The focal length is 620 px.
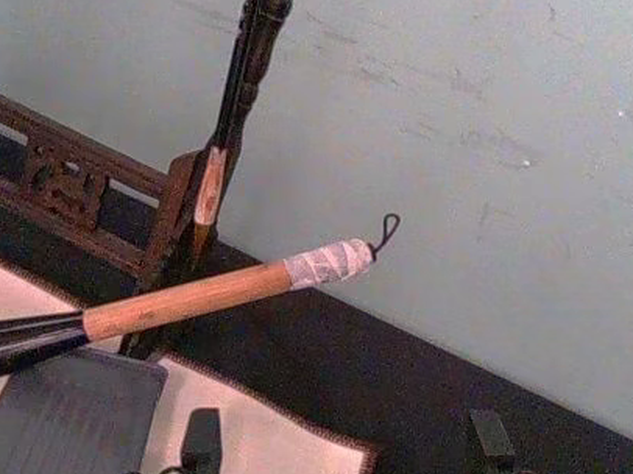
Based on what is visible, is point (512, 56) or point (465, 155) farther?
point (465, 155)

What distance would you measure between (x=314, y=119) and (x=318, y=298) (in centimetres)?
13.3

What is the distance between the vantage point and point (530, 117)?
0.400 meters

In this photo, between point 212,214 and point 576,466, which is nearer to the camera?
point 212,214

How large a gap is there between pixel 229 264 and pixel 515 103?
23.3 centimetres

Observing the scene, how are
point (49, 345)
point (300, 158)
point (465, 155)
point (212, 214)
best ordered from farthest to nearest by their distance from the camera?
point (300, 158) → point (465, 155) → point (212, 214) → point (49, 345)

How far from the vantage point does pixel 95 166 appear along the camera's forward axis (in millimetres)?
309

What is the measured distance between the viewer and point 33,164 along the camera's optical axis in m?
0.320

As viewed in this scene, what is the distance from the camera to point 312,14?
0.414 m

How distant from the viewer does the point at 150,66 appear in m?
0.459

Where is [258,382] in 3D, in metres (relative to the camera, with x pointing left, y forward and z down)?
(0.034, 0.361, 0.086)

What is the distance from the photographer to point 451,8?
0.389 m

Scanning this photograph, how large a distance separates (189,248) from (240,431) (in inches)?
4.00

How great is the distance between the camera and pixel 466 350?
0.467 meters

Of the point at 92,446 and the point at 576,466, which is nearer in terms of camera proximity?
the point at 92,446

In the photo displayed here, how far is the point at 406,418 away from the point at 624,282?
180 mm

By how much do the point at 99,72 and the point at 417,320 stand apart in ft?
1.019

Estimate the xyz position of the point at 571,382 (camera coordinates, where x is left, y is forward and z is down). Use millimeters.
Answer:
(-190, 456, 109)

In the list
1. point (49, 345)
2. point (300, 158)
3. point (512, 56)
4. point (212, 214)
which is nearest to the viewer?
point (49, 345)

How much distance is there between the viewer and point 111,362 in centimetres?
26.2

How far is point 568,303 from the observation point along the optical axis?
0.437 metres

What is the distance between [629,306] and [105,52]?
0.425 m

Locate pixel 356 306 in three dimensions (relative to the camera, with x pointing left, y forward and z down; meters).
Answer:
(-0.031, 0.478, 0.054)
